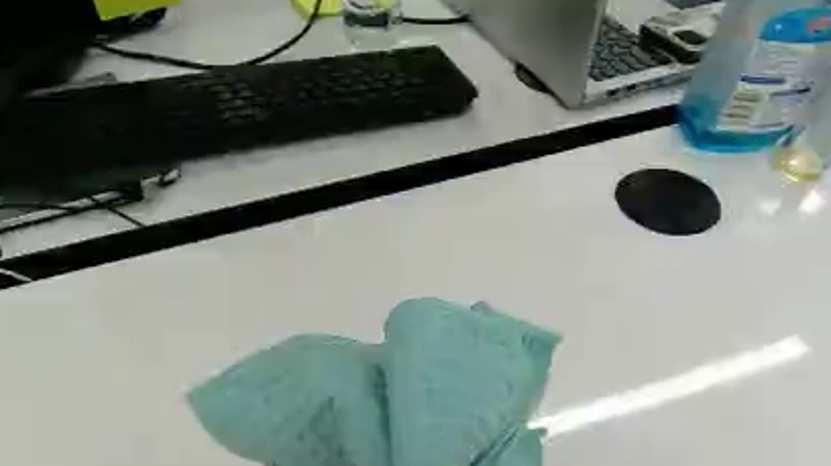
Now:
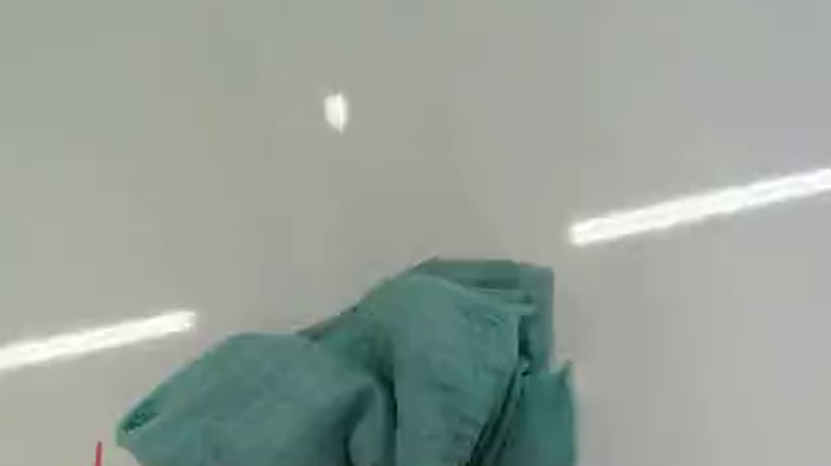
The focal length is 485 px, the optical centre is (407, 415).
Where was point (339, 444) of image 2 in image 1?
moved
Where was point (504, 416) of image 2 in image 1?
moved
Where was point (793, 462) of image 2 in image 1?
out of view
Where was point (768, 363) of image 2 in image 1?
out of view
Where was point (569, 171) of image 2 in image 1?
out of view
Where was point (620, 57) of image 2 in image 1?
out of view
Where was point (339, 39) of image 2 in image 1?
out of view
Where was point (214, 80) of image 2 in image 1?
out of view
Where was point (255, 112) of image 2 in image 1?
out of view
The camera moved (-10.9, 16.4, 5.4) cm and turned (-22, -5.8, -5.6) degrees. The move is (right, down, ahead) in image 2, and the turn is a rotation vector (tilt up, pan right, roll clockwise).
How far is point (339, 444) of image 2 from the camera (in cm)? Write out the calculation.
Same point in image 1: it moved, so can't triangulate
Depth ≈ 15.5 cm
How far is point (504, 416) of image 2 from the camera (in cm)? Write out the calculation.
Same point in image 1: it moved, so can't triangulate
Depth ≈ 16.2 cm
